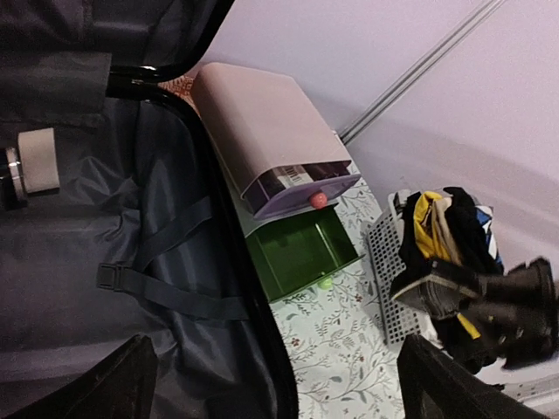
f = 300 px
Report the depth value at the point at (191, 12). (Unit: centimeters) about 30.9 centimeters
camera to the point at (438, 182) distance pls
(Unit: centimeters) about 70.9 centimeters
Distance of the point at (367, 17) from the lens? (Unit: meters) about 0.495 meters
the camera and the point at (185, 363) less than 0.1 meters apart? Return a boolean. false
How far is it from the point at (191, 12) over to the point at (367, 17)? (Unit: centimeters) about 36.8 centimeters
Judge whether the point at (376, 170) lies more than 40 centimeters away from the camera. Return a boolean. true
